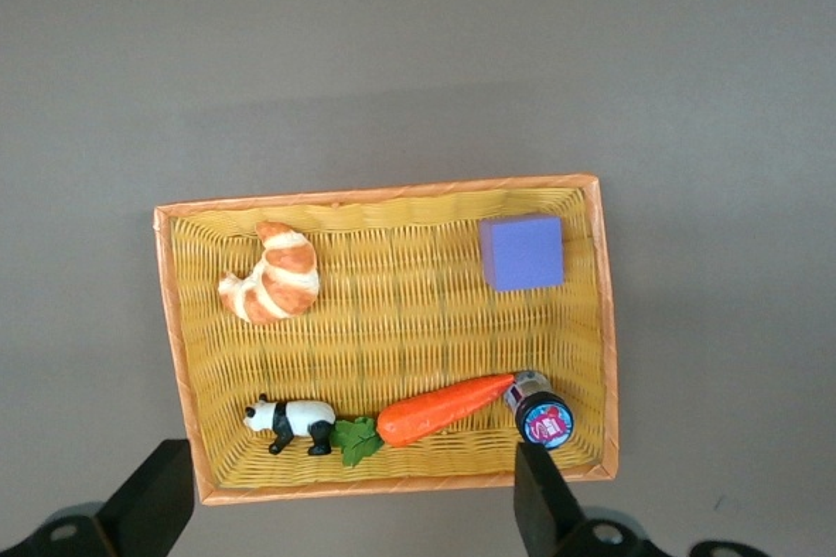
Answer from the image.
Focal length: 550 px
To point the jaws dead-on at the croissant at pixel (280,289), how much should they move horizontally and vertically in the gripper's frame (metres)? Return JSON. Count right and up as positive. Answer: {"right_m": -0.088, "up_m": 0.013}
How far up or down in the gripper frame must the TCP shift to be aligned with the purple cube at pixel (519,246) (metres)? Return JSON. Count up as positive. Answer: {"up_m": 0.053}
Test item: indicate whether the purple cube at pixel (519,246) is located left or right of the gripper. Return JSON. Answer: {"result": "right"}
